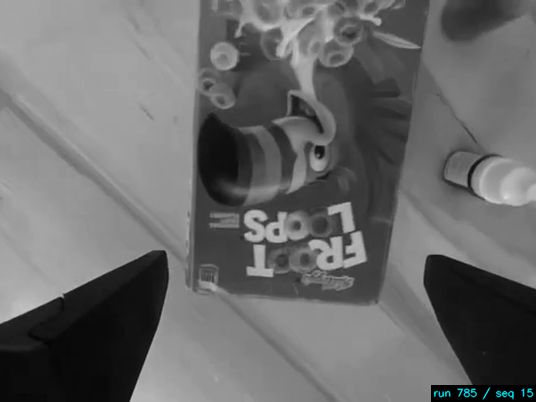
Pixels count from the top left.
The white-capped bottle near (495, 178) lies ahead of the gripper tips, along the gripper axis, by 3 cm.
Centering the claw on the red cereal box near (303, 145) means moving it 0 cm to the right and 3 cm up.
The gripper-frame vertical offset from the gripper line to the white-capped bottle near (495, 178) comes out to 2 cm up.
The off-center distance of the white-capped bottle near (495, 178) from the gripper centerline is 7 cm to the right.
